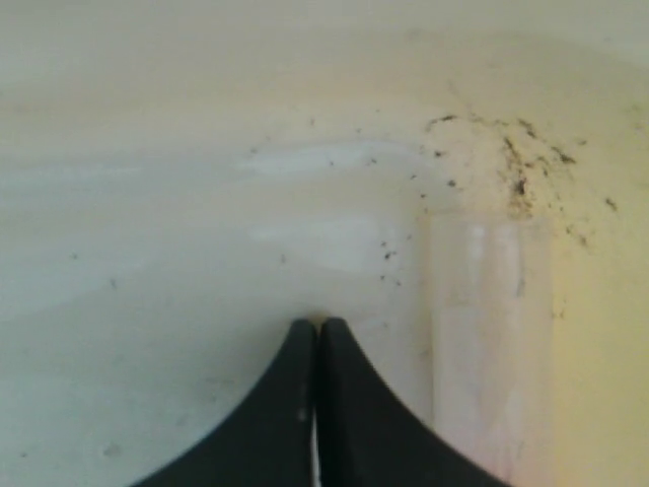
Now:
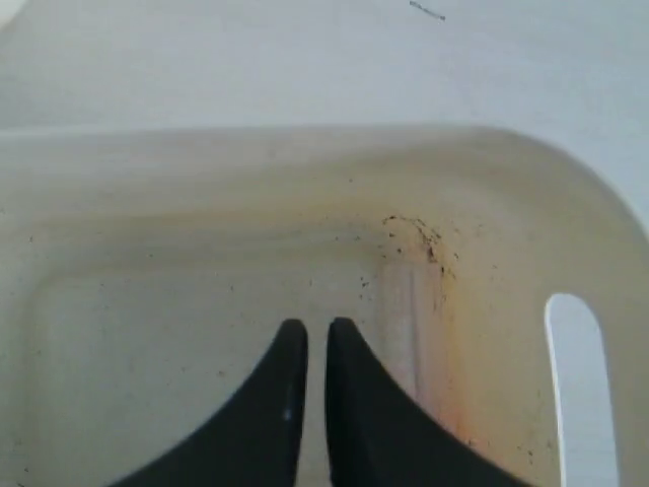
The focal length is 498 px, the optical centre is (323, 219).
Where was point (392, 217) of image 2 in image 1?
[449, 118]
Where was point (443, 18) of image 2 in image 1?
out of view
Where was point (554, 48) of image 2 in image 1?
out of view
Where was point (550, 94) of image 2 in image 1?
out of view
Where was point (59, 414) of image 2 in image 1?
out of view
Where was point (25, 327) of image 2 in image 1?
out of view
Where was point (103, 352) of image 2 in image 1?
out of view
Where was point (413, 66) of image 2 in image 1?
out of view
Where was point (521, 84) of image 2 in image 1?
out of view
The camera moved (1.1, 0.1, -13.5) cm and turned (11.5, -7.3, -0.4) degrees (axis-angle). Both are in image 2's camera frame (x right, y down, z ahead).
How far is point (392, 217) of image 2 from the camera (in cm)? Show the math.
Match in image 1: (449, 118)
Lens distortion: small
Corrected for the turn = (449, 118) rotated by (-11.5, 7.3, 0.4) degrees = (516, 219)
Shift in x = 516 − 392 = 124 px
Pixels from centre = 516 − 323 = 193 px
Depth = (focal length × move right − pixels from centre × move ahead) ÷ shift = (498 × 1.1 − 193 × (-13.5)) ÷ 124 = (547.8 − (-2605.5)) ÷ 124 = 3153.3 ÷ 124 = 25.4 cm
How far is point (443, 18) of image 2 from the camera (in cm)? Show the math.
Match in image 1: out of view, so can't triangulate
Depth ≈ 27.5 cm
